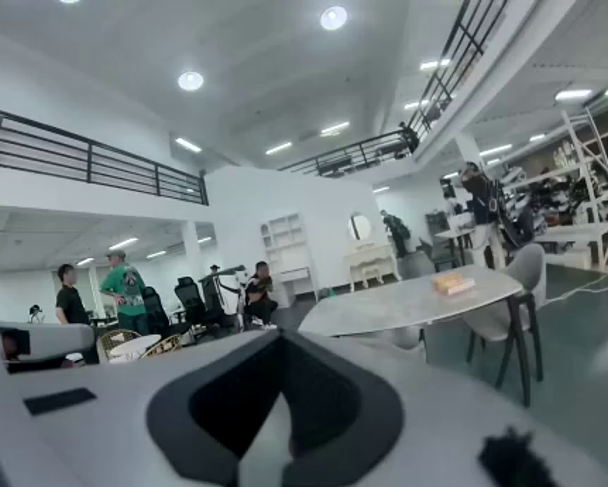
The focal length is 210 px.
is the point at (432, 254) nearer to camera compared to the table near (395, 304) No.
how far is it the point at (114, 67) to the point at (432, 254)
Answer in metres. 7.267 metres.
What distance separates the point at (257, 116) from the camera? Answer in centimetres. 635.9 centimetres.
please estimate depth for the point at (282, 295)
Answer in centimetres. 455.4 centimetres.
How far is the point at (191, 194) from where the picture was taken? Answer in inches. 175.5 inches.
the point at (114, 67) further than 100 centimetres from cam Yes.
